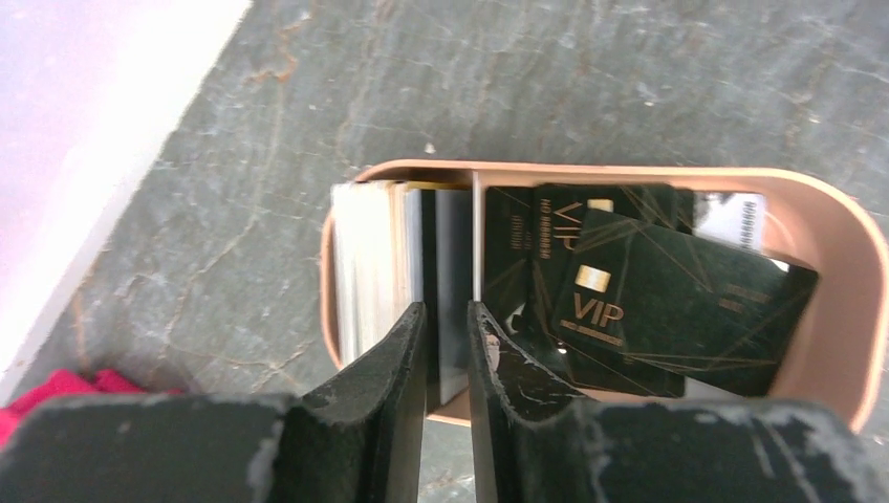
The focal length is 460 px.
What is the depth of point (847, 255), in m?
0.143
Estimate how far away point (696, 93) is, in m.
0.175
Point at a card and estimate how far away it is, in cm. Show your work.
Pixel: (677, 301)
Endpoints: (664, 368), (702, 238)
Apparent span = √((702 − 664)² + (368 − 238)²) = 135 px
Real span ≈ 5.4 cm
Depth = focal length × real span ÷ apparent span = 460 × 5.4 ÷ 135 = 18.4 cm
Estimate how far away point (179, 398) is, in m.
0.034
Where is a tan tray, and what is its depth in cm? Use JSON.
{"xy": [822, 231], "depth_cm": 15.3}
